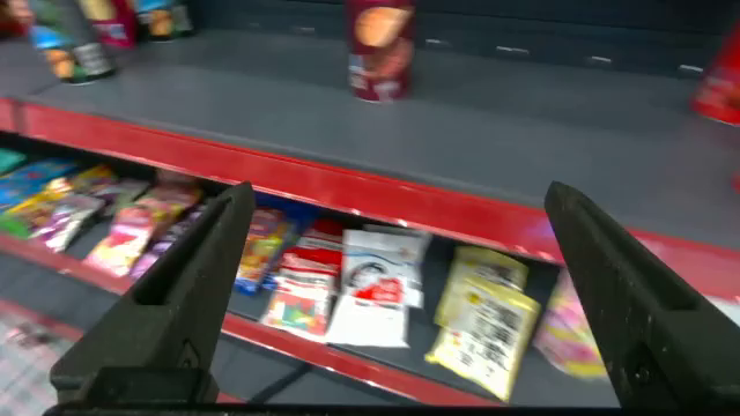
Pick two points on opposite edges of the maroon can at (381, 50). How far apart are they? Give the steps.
Physical size: about 6.5 cm
Endpoints: (350, 50), (412, 50)
Apparent size = 412 - 350 = 62 px
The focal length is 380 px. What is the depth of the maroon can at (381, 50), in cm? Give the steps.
Depth = focal length * physical size / apparent size = 380 * 6.5 / 62 = 39.8 cm
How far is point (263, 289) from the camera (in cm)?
73.5
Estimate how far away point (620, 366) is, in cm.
9.0
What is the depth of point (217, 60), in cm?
54.0
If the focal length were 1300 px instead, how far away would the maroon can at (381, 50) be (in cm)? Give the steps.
Depth = focal length * physical size / apparent size = 1300 * 6.5 / 62 = 136.3 cm
